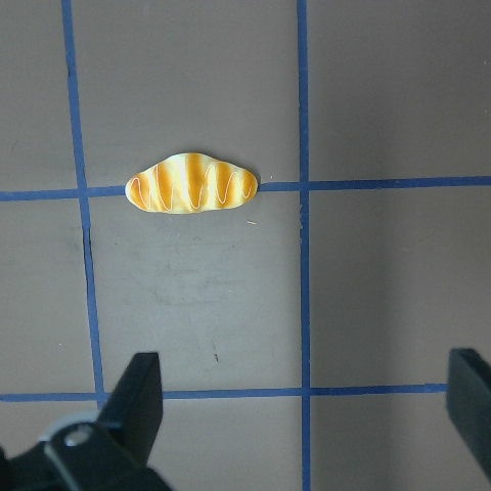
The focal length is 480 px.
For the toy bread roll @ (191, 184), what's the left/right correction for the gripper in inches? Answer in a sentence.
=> I'd say 3.9 inches to the left.
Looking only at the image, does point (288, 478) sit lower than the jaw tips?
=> Yes.
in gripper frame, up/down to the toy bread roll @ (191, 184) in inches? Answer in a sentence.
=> Go 1.2 inches up.
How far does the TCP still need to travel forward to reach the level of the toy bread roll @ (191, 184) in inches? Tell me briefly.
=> Close to 13.3 inches.
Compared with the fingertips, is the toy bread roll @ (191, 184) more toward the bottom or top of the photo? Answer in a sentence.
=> The toy bread roll @ (191, 184) is nearer the top of the photo than the fingertips.
